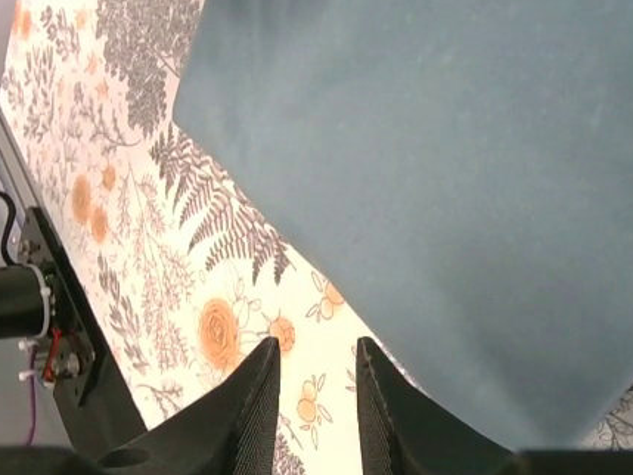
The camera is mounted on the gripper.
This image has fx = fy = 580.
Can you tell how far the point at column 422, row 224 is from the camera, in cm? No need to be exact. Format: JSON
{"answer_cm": 22}
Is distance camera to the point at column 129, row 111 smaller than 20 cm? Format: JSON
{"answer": false}
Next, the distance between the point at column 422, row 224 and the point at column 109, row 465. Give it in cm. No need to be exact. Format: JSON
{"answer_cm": 17}
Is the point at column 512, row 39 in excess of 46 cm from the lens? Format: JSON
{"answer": false}
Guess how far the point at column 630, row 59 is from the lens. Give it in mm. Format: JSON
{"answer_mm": 171}
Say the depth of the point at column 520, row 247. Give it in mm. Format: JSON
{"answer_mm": 193}
